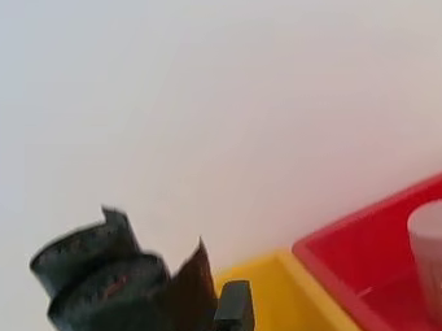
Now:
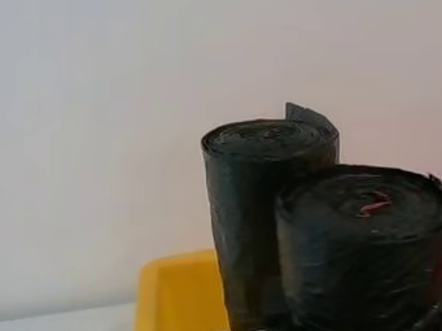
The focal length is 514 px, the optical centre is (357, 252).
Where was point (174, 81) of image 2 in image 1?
[40, 198]
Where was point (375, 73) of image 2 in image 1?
[205, 139]
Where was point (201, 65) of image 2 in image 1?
[58, 179]
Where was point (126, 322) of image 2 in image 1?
out of view
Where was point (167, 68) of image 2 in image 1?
[31, 190]
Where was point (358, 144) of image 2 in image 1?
[214, 198]
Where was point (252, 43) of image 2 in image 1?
[93, 149]
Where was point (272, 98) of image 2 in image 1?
[127, 185]
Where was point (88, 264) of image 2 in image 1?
out of view
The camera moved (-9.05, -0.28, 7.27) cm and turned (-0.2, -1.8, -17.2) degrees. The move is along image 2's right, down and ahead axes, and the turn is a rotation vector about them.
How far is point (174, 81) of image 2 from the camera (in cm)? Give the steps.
Match in image 1: (40, 198)
Lens distortion: small
With the camera's turn undone = (40, 198) rotated by (0.2, 1.8, 17.2) degrees = (91, 110)
Parallax in x = 91 − 174 = -83 px
Pixels from centre = 91 − 357 = -266 px
Depth = (focal length × move right − pixels from centre × move ahead) ÷ parallax = (514 × (-9.05) − (-266) × 7.27) ÷ (-83) = (-4651.7 − (-1933.82)) ÷ (-83) = -2717.88 ÷ (-83) = 32.7 cm
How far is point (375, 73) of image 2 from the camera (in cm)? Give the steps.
Match in image 1: (205, 139)
Lens distortion: small
With the camera's turn undone = (205, 139) rotated by (0.2, 1.8, 17.2) degrees = (262, 101)
Parallax in x = 262 − 375 = -113 px
Pixels from centre = 262 − 357 = -95 px
Depth = (focal length × move right − pixels from centre × move ahead) ÷ parallax = (514 × (-9.05) − (-95) × 7.27) ÷ (-113) = (-4651.7 − (-690.65)) ÷ (-113) = -3961.05 ÷ (-113) = 35.1 cm
